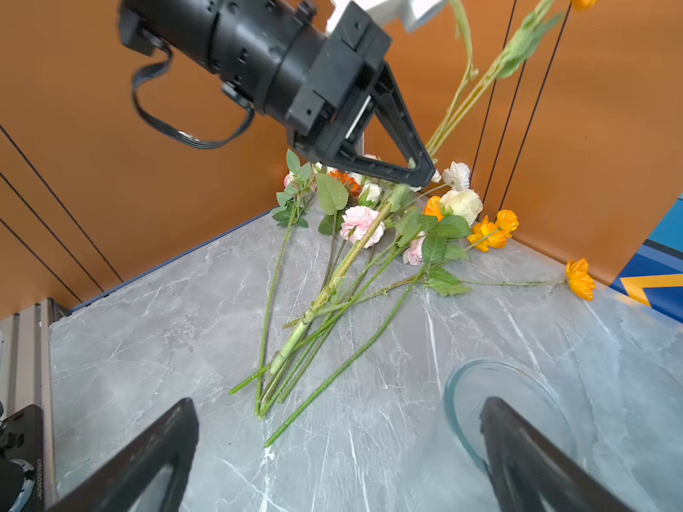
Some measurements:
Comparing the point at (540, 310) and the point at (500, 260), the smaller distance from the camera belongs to the point at (540, 310).
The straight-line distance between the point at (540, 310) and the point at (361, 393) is 29.7 cm.
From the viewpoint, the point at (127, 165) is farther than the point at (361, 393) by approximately 12.7 cm.
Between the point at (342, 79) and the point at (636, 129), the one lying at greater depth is the point at (636, 129).
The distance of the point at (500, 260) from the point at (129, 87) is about 67.8 cm.
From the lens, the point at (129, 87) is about 44.9 cm away.
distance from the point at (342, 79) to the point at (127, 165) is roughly 52.0 cm
